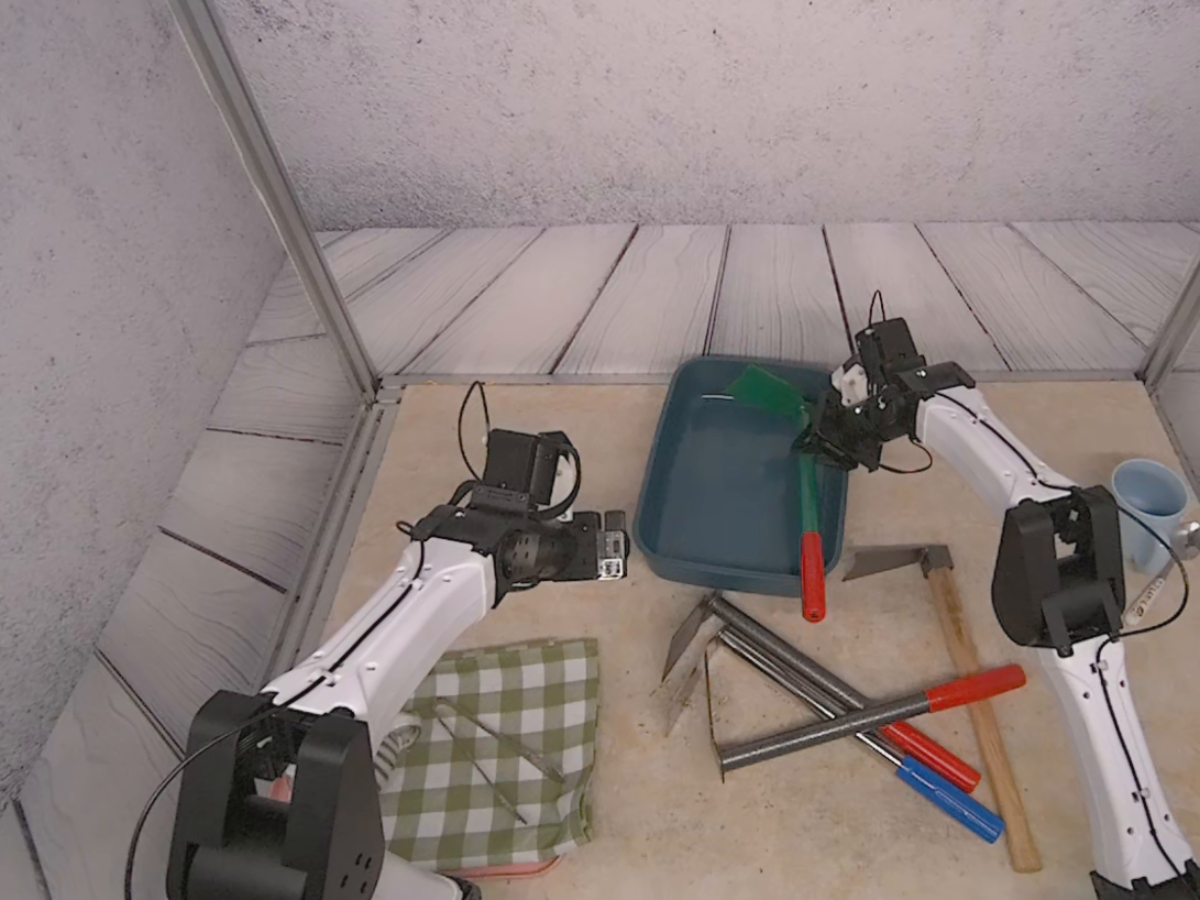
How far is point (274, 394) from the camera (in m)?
1.043
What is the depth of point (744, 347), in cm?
123.2
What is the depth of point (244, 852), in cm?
44.2
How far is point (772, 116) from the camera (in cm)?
96.9
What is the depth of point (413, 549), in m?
0.602
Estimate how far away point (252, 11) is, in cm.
87.4
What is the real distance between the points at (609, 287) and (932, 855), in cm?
78.9
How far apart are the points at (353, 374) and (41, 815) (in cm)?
69.2
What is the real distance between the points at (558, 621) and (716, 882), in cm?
33.7
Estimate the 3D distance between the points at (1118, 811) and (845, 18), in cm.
80.2
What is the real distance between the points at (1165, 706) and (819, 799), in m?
0.401
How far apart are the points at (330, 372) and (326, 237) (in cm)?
19.9
